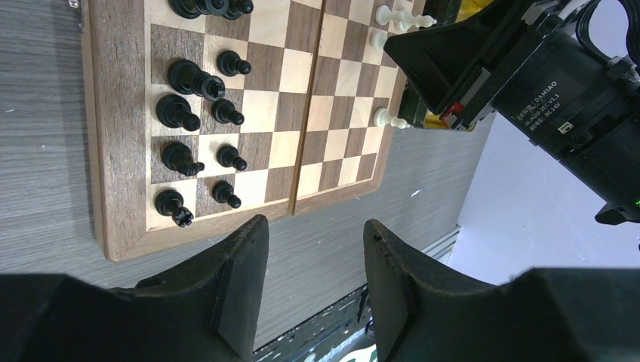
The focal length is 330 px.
1. i need the depth for the point at (111, 275)
231 millimetres
2. Which of the point at (208, 142) or the point at (407, 132) is the shorter distance from the camera?
the point at (208, 142)
3. farther from camera: the point at (410, 262) or the point at (209, 29)?
the point at (209, 29)
4. Depth to the point at (11, 154), please.
168 millimetres
5. How far does the camera sit from the point at (561, 111)?
183 millimetres
